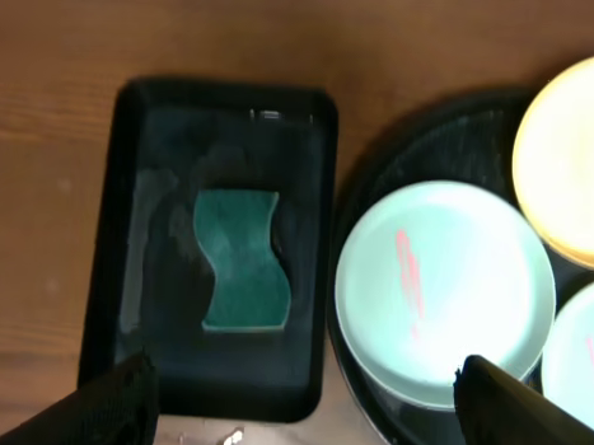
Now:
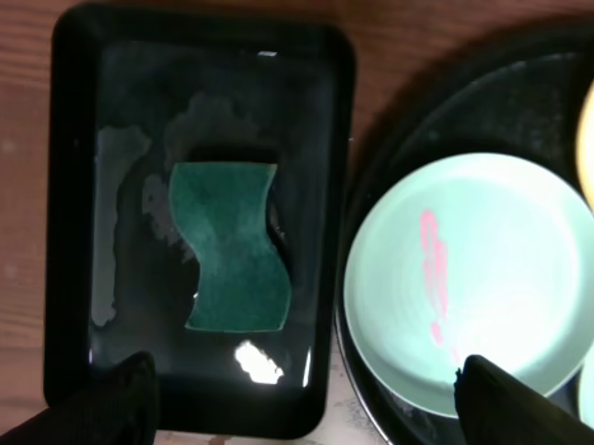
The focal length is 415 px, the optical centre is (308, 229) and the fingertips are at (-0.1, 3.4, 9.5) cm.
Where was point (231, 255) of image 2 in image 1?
[243, 263]
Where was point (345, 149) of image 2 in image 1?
[332, 182]
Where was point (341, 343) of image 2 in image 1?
[334, 343]
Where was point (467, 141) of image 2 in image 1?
[429, 176]
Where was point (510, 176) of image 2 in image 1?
[465, 201]
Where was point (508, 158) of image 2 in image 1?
[463, 187]
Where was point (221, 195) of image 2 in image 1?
[236, 215]
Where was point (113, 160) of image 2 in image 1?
[148, 195]
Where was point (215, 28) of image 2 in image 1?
[233, 94]
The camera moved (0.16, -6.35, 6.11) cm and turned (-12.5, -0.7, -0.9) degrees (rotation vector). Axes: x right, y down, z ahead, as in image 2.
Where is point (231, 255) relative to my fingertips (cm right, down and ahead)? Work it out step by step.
In image 1: (243, 263)
Lens distortion: small
Without the rotation = (243, 263) rotated by (12.5, 0.7, 0.9) degrees = (248, 171)
Parallax in y = 171 - 255 = -84 px
Pixels from centre = 171 - 229 = -58 px
Depth = (focal length * move down - pixels from centre * move ahead) / parallax = (415 * (-6.35) - (-58) * 6.11) / (-84) = (-2635.25 - (-354.38)) / (-84) = -2280.87 / (-84) = 27.2 cm
Right of the camera = (x - centre x) * depth / focal length = (231 - 308) * 27.2 / 415 = -5.0 cm
Down from the camera = (y - centre y) * depth / focal length = (255 - 229) * 27.2 / 415 = 1.7 cm
From the fingertips = (right, down, depth) - fingertips = (-5.0, 1.7, 27.2) - (-0.1, 3.4, 9.5) = (-4.9, -1.7, 17.7) cm
Would closing now pinch that exact spot? no
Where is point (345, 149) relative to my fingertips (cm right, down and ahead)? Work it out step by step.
In image 1: (332, 182)
Lens distortion: small
Without the rotation = (332, 182) rotated by (12.5, 0.7, 0.9) degrees = (340, 87)
Parallax in y = 87 - 149 = -62 px
Pixels from centre = 87 - 229 = -142 px
Depth = (focal length * move down - pixels from centre * move ahead) / parallax = (415 * (-6.35) - (-142) * 6.11) / (-62) = (-2635.25 - (-867.62)) / (-62) = -1767.63 / (-62) = 28.5 cm
Right of the camera = (x - centre x) * depth / focal length = (345 - 308) * 28.5 / 415 = 2.5 cm
Down from the camera = (y - centre y) * depth / focal length = (149 - 229) * 28.5 / 415 = -5.5 cm
From the fingertips = (right, down, depth) - fingertips = (2.5, -5.5, 28.5) - (-0.1, 3.4, 9.5) = (2.6, -8.9, 19.0) cm
Would closing now pinch that exact spot? no
